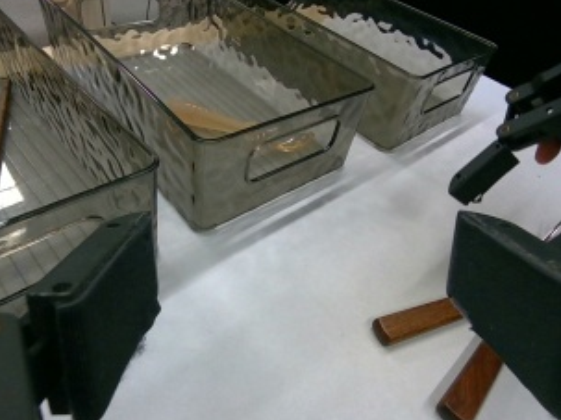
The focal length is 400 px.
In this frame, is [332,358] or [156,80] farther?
[156,80]

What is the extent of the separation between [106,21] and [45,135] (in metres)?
0.154

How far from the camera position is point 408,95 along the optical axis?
0.334 meters

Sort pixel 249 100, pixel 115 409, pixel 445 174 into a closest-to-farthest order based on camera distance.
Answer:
pixel 115 409, pixel 445 174, pixel 249 100

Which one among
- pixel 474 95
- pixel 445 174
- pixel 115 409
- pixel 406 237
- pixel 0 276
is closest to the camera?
pixel 115 409

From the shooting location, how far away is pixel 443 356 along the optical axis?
23.5 cm

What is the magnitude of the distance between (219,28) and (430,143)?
0.243 metres

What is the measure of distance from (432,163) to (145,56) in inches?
12.38

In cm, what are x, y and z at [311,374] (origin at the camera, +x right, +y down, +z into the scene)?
(1.7, 8.7, 21.4)

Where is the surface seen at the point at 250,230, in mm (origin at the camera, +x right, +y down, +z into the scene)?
(-21, 14, 278)

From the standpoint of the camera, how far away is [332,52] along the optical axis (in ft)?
1.209

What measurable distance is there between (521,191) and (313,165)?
201 mm

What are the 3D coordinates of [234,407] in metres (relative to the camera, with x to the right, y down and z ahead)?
(-0.023, 0.096, 0.195)

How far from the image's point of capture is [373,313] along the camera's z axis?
0.248m

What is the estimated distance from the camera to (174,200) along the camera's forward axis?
275 millimetres

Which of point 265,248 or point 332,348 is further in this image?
point 265,248

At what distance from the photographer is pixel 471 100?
1.580ft

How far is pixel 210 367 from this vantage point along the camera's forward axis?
0.681ft

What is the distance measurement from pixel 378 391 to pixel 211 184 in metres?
0.148

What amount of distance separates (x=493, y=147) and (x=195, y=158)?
0.571 ft

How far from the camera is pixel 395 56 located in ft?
1.584

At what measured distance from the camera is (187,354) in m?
0.210

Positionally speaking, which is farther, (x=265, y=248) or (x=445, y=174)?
(x=445, y=174)
